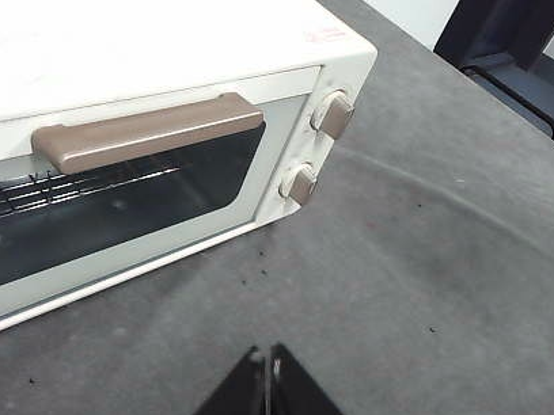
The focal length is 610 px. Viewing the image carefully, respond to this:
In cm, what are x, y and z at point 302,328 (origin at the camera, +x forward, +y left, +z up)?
(52.1, -2.1, -10.3)

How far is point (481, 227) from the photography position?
2.393 ft

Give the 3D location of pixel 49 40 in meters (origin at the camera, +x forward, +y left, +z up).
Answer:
(0.338, 0.124, 0.092)

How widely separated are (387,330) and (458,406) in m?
0.085

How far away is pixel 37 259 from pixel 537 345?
47.4cm

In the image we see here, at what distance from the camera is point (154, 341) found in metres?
0.462

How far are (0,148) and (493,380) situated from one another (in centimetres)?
45.4

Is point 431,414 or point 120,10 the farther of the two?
point 431,414

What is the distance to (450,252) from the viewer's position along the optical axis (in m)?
0.670

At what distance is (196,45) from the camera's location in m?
0.387

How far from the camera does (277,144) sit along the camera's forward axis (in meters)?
0.479

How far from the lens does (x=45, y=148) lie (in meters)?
0.299

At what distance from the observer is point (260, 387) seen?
99 mm

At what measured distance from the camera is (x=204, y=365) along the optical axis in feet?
1.516

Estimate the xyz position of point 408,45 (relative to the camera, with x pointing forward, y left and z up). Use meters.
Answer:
(1.062, -0.224, 0.277)

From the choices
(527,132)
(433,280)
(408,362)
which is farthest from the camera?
(527,132)

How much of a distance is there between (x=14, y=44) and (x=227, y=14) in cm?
15.8

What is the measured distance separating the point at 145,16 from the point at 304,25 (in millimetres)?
126

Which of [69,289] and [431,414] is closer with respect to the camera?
[69,289]

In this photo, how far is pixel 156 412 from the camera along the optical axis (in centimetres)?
42.1

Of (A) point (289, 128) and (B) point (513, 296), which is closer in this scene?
(A) point (289, 128)

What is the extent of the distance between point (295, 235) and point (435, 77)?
0.515 meters

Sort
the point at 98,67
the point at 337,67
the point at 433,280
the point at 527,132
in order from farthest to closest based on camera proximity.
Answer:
the point at 527,132
the point at 433,280
the point at 337,67
the point at 98,67
